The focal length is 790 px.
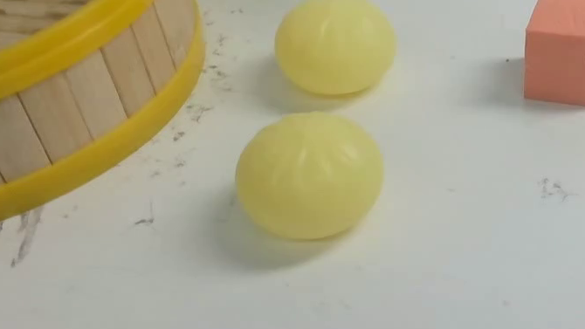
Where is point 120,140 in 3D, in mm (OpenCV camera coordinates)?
(-72, -10, 351)

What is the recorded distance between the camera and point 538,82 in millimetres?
335

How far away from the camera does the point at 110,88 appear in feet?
1.104

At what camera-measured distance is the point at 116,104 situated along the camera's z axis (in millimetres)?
342

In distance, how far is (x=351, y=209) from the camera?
0.949ft

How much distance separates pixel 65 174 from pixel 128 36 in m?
0.063

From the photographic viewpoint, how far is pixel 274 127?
0.296m

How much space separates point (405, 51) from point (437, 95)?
0.038m

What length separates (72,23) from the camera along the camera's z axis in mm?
314

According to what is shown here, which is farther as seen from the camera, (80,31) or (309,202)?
(80,31)

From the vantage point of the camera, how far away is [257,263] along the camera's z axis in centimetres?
29.9

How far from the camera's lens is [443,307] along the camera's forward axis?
0.889ft

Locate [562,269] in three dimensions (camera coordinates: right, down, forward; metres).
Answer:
(0.097, 0.038, 0.275)

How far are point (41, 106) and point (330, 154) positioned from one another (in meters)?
0.116

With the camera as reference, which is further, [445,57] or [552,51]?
[445,57]

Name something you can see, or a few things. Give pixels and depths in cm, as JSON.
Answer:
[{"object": "steamer basket", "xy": [53, 114], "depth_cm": 32.7}, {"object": "orange cube", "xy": [569, 47], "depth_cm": 31.8}]

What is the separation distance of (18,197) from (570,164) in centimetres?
22.3
